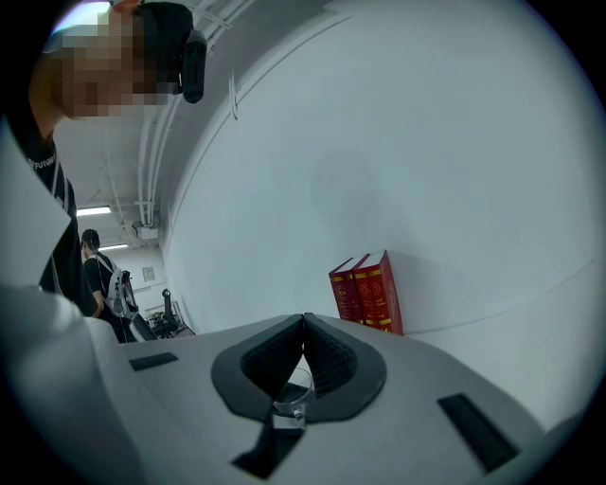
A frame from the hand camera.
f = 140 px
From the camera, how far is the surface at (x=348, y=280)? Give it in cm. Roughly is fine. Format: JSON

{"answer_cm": 26}

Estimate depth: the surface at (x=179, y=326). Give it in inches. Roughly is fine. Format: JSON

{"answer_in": 104}

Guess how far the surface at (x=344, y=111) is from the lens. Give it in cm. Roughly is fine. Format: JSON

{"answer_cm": 36}

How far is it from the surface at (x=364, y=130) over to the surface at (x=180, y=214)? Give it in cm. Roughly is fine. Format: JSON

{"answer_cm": 215}

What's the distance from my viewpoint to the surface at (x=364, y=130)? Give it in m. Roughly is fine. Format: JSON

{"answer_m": 0.34}

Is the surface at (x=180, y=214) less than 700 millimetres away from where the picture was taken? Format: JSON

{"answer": false}

